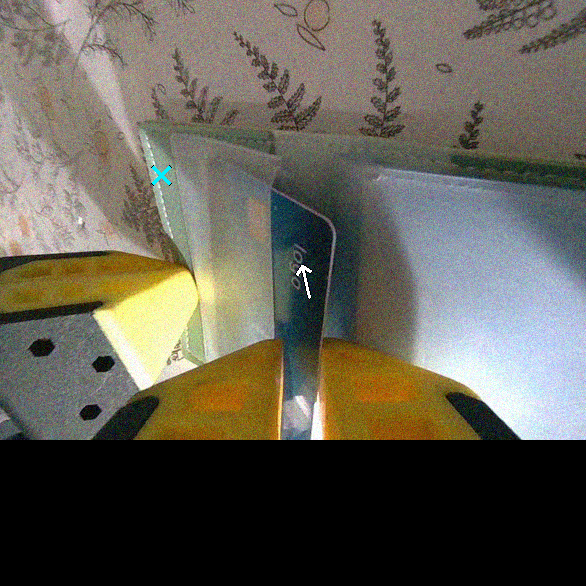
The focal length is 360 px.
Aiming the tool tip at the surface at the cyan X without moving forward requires forty-seven millimetres to the left and thirty-four millimetres up.
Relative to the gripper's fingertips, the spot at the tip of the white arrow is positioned zero millimetres to the right, twenty-six millimetres up and three millimetres forward.
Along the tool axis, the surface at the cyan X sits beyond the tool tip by forty-eight millimetres.
